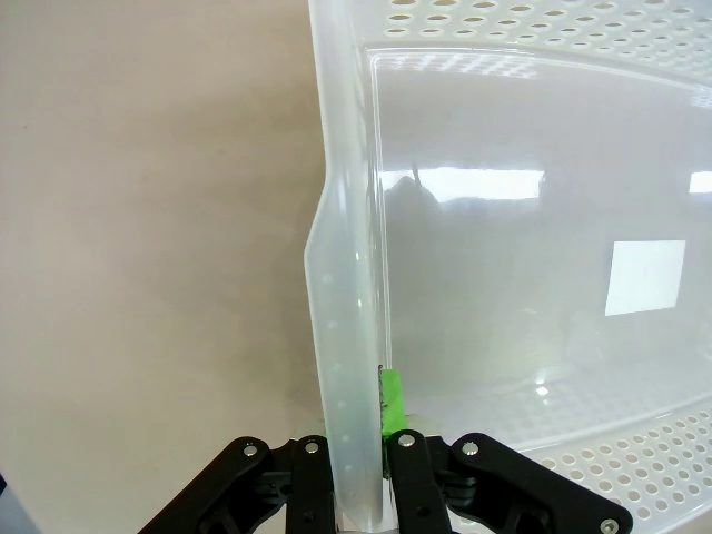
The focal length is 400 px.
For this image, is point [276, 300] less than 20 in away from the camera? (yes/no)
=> Yes
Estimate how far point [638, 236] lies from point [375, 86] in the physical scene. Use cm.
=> 15.1 cm
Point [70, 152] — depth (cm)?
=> 14.2 cm
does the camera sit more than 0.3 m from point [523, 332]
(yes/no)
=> No
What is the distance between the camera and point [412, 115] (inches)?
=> 5.7 in
